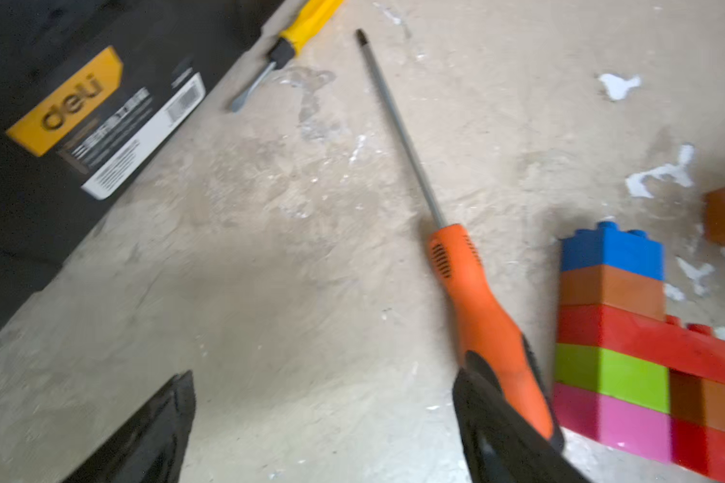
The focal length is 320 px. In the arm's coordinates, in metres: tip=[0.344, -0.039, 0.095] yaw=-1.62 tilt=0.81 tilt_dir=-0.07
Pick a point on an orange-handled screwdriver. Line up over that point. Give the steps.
Orange-handled screwdriver: at (484, 315)
Going straight down, the gripper lands at: (326, 364)
Error right in the image ≈ 0.079 m
Error up in the image ≈ 0.023 m
Image right, in the arm's axes = (cos(yaw), sin(yaw)) = (cos(-1.62), sin(-1.62)) = (-0.049, -0.999)
Image up, in the arm's axes = (-sin(yaw), cos(yaw)) = (0.999, -0.049)
Move = error right * image right + error up * image up = 0.079 * (-0.049, -0.999) + 0.023 * (0.999, -0.049) = (0.019, -0.080) m
Target = tip + move = (0.344, -0.039) + (0.019, -0.080) = (0.363, -0.119) m
Distance to move = sqrt(0.019^2 + (-0.080)^2) = 0.082 m
Lined up to begin with (within 0.02 m)? 0.082 >= 0.02, so no
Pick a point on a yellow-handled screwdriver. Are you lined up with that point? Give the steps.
Yellow-handled screwdriver: at (309, 17)
Going straight down, the gripper lands at: (326, 364)
Error right in the image ≈ -0.011 m
Error up in the image ≈ 0.207 m
Image right, in the arm's axes = (cos(yaw), sin(yaw)) = (cos(-1.62), sin(-1.62)) = (-0.049, -0.999)
Image up, in the arm's axes = (-sin(yaw), cos(yaw)) = (0.999, -0.049)
Move = error right * image right + error up * image up = -0.011 * (-0.049, -0.999) + 0.207 * (0.999, -0.049) = (0.207, 0.001) m
Target = tip + move = (0.344, -0.039) + (0.207, 0.001) = (0.551, -0.038) m
Distance to move = sqrt(0.207^2 + 0.001^2) = 0.207 m
Lined up (within 0.02 m)? 0.207 >= 0.02, so no
